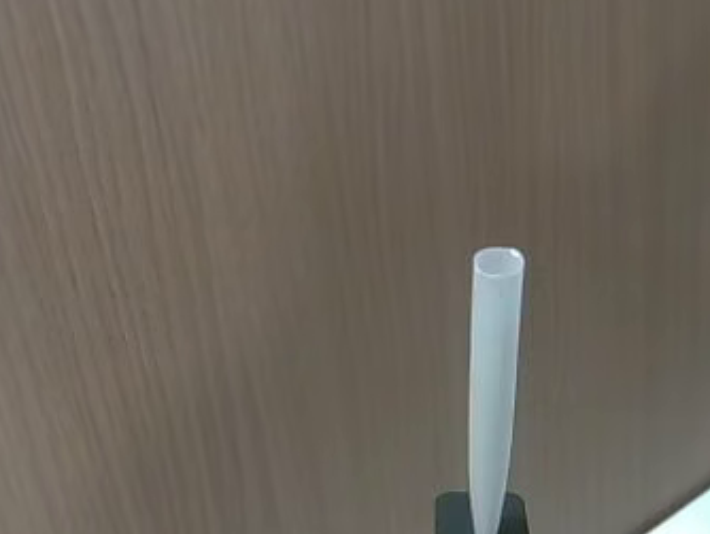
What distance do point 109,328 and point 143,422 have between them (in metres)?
0.041

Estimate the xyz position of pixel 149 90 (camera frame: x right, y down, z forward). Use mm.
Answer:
(-71, -61, 307)

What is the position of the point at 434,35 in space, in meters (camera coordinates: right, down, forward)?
(0.036, -0.101, 0.373)

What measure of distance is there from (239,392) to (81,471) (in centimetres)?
6.8

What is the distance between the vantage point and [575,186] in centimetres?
44.5

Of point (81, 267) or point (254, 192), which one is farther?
point (254, 192)

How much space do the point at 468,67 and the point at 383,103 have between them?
5.0cm

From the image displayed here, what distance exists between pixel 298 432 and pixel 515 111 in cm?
18.5

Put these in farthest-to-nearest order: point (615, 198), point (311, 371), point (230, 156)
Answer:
point (615, 198) > point (311, 371) > point (230, 156)

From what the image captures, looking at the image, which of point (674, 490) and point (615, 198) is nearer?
point (615, 198)

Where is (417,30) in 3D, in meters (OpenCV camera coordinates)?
(0.028, -0.101, 0.368)

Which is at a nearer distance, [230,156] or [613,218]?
[230,156]

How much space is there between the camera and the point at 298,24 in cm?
33.5

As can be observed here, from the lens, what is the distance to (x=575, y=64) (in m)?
0.426

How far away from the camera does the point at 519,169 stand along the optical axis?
41.9 centimetres

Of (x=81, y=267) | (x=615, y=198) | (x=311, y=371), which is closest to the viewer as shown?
(x=81, y=267)

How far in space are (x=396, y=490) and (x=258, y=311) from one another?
13.0 cm

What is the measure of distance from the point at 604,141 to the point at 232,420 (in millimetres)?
249

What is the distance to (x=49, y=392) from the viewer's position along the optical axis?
307 millimetres

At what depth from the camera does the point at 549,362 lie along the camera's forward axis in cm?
46.5

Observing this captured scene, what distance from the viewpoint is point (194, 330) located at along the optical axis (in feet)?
1.101

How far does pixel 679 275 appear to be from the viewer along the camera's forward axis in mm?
521

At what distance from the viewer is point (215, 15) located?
0.316 metres
